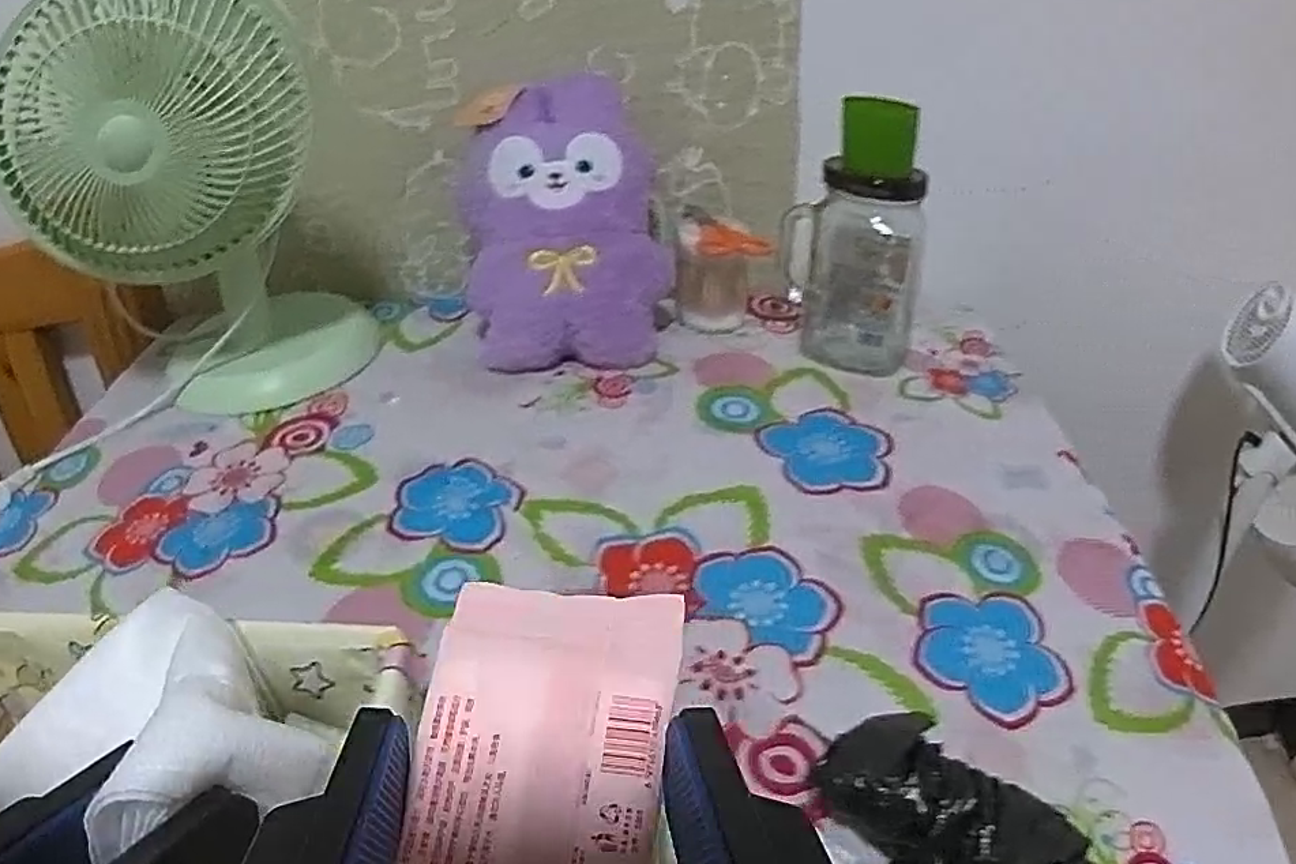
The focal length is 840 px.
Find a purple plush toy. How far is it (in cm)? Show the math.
Location: (552, 194)
Opposite edges: (471, 230), (648, 217)
Size in pixels = sqrt((648 - 471)**2 + (230 - 217)**2) = 177 px
Real size ~ 12.3 cm
Distance from the camera = focal length * real size / size in pixels = 840 * 12.3 / 177 = 58.4 cm
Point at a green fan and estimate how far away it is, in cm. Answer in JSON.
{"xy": [143, 113], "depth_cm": 39.2}
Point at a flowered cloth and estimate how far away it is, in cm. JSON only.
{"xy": [863, 551], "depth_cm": 40.6}
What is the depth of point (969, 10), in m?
0.498
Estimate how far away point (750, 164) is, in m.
0.606
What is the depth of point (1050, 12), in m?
0.484
